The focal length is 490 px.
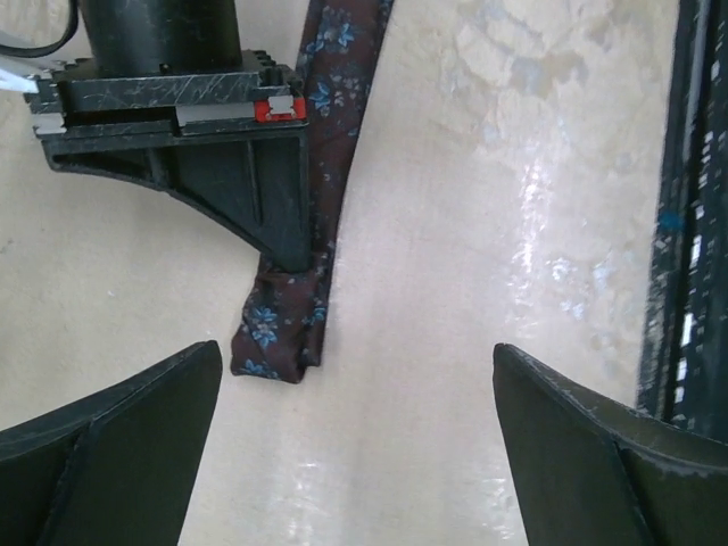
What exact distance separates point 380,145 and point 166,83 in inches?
5.19

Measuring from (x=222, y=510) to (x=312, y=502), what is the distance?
47 millimetres

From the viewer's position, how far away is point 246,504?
0.258 metres

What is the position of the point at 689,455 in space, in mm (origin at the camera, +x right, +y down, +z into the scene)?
(47, 26, 68)

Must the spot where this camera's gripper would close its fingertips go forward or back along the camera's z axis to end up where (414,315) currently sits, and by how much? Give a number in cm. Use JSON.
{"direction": "forward", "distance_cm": 12.3}

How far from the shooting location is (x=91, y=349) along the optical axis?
0.266 meters

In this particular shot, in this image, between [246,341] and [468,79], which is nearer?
[246,341]

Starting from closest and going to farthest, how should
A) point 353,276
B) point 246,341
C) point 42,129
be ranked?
point 42,129 < point 246,341 < point 353,276

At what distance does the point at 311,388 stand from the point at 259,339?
4.1 cm

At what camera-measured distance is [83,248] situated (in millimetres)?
272

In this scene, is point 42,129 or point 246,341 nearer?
point 42,129

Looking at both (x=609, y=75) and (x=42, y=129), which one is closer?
(x=42, y=129)

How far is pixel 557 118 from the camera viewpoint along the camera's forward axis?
28.6 centimetres

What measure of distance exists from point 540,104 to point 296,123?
16.3 cm

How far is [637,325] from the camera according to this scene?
0.897 ft

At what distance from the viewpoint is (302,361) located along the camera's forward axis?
0.255m

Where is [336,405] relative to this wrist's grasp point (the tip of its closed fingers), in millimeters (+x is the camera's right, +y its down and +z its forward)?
(-12, 46, 116)

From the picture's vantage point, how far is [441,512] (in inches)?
10.22

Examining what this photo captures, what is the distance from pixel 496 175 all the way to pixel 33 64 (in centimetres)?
22.3

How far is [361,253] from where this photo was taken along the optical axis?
27.5cm

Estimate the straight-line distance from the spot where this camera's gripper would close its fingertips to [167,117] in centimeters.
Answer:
11.9

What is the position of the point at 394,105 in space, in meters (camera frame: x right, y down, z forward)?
(0.018, -0.097, 0.285)

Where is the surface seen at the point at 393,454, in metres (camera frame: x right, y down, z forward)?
(0.016, 0.097, 0.262)

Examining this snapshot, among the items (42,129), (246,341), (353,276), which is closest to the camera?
(42,129)

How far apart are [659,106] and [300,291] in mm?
240

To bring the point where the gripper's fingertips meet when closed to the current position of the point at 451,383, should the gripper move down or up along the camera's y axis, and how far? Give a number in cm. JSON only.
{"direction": "down", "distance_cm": 3.6}

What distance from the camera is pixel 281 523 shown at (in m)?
0.257
